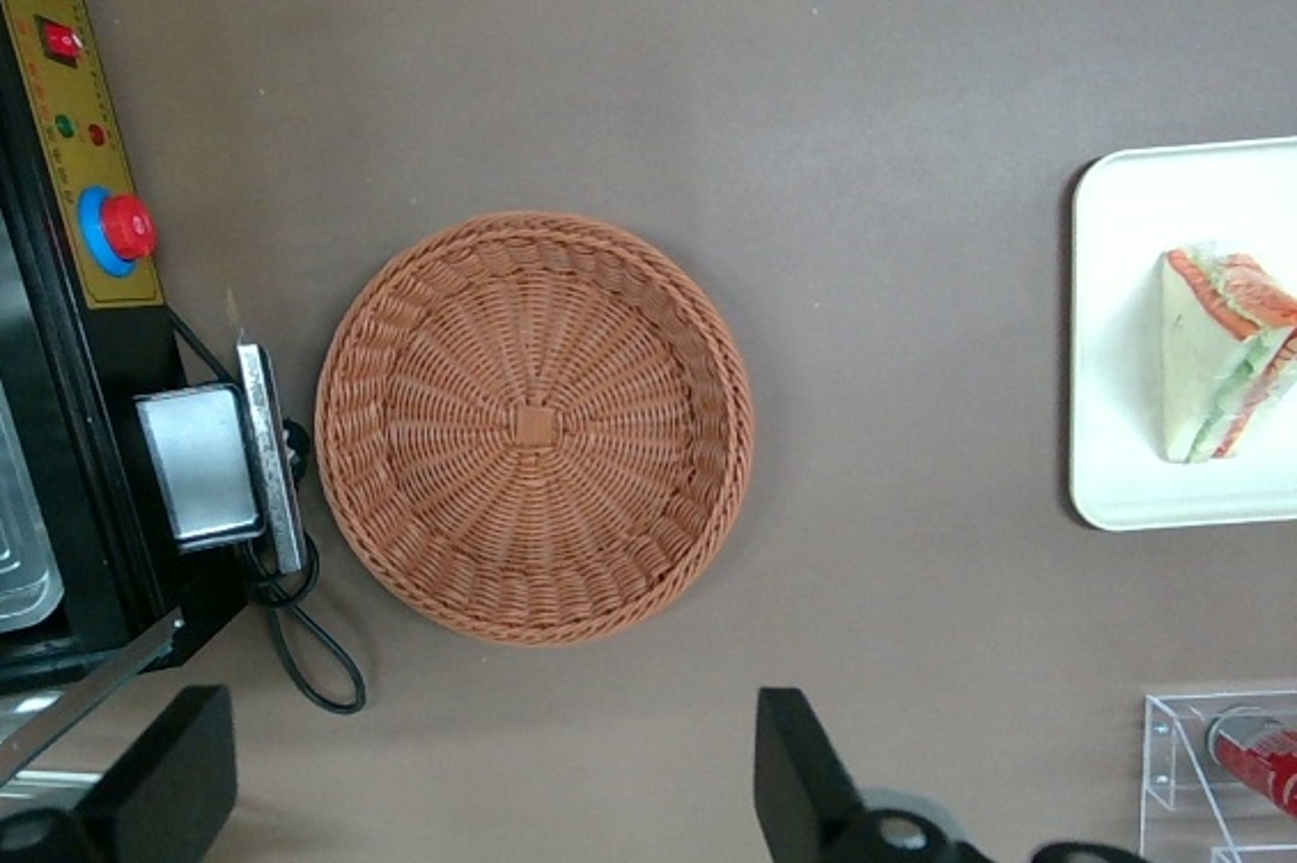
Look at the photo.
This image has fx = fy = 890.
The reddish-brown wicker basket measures 0.288 m across.
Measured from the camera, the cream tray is 0.621 m away.
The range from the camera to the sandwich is 0.549 m.
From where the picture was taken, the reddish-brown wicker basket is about 0.629 m away.
